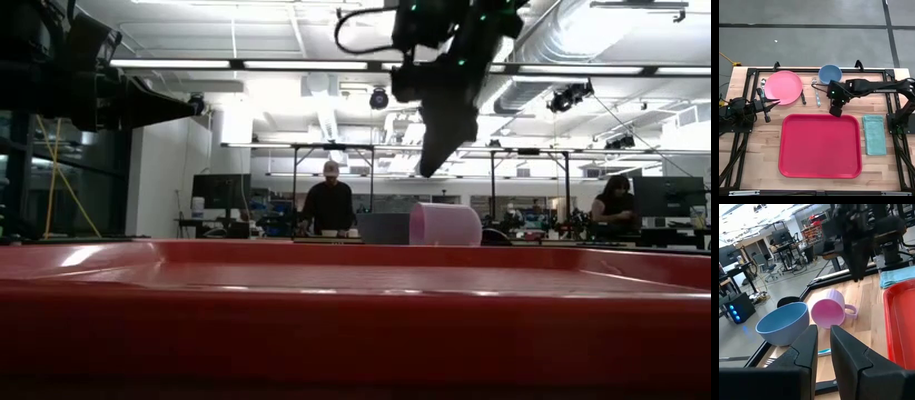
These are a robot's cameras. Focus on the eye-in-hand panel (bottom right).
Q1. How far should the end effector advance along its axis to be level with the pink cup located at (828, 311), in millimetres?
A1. Approximately 317 millimetres.

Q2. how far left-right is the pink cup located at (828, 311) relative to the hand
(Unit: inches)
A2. 1.4 inches right, roughly.

